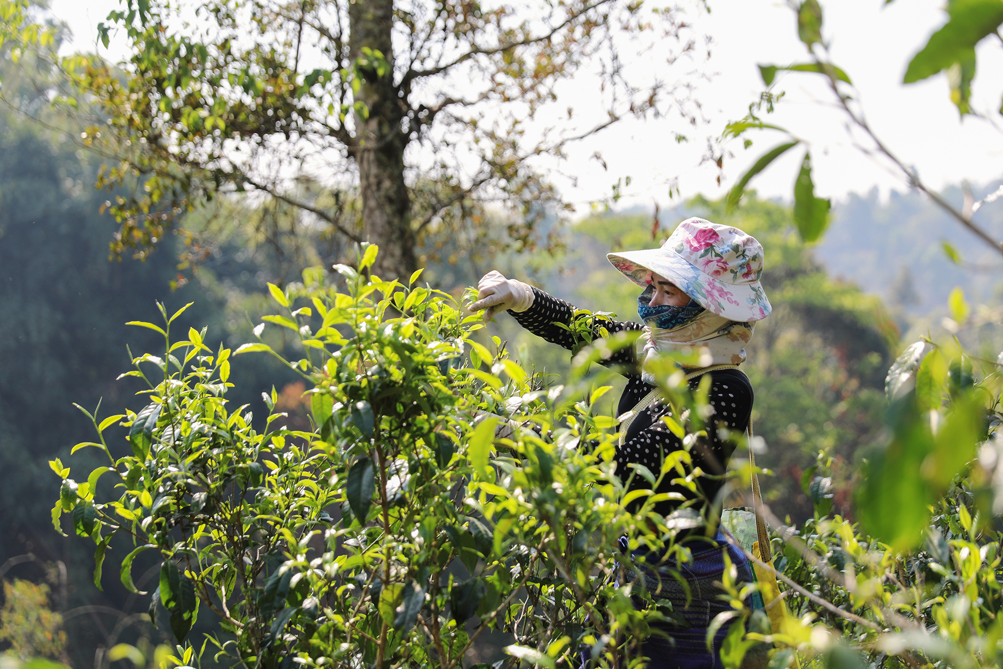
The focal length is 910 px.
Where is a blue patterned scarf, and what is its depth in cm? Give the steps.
Position in the image: (665, 311)
Opposite edges: (637, 307), (701, 313)
Span in pixels = √((701 − 637)² + (313 − 307)²) = 64 px
Actual span ≈ 14.5 cm
Depth = focal length × actual span ÷ span in pixels = 910 × 14.5 ÷ 64 = 206.2 cm
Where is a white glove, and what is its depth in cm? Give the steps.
Position in the image: (501, 295)
Opposite edges: (477, 295), (534, 295)
Span in pixels = 534 − 477 = 57 px
Actual span ≈ 12.9 cm
Depth = focal length × actual span ÷ span in pixels = 910 × 12.9 ÷ 57 = 205.9 cm
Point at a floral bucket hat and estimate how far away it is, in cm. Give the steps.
Position in the image: (704, 269)
Opposite edges: (608, 255), (760, 285)
Span in pixels = √((760 − 608)² + (285 − 255)²) = 155 px
Actual span ≈ 34.8 cm
Depth = focal length × actual span ÷ span in pixels = 910 × 34.8 ÷ 155 = 204.3 cm
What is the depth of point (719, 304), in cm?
196.5
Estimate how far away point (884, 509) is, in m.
0.908
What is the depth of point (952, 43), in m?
1.005
